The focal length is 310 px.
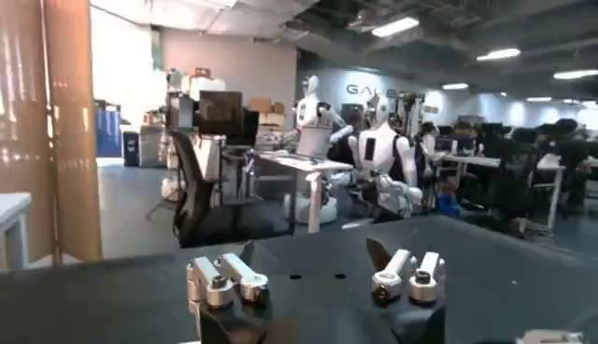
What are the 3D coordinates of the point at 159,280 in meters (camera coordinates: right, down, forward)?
(-0.221, 0.175, 0.494)

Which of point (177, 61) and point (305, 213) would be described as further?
point (177, 61)

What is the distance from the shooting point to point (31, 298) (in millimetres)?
435

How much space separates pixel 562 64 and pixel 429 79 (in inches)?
93.58

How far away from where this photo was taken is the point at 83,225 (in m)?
2.044

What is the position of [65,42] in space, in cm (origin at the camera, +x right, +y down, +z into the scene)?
(-138.6, -77.9, 183.9)

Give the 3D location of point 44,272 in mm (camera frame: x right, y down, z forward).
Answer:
(-411, 163, 498)

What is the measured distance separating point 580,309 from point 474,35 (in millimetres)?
7016

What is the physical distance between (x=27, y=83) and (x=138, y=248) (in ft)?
4.388

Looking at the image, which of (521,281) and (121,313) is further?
(521,281)

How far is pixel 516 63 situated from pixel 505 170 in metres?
4.319

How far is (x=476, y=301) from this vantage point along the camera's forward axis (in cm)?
48.2

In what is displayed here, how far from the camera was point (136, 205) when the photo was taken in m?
3.483

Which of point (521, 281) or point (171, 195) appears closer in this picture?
point (521, 281)

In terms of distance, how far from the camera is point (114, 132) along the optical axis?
5.601 m

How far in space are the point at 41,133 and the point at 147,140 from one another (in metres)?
3.612

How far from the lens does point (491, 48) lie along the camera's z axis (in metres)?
6.058

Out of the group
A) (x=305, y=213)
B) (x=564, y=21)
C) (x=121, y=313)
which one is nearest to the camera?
(x=121, y=313)

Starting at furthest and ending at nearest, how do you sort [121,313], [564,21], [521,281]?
1. [564,21]
2. [521,281]
3. [121,313]

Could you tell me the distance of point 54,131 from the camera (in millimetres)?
2014

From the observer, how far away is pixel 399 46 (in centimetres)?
642.7

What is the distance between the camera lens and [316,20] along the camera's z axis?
634.7cm

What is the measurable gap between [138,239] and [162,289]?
95.86 inches
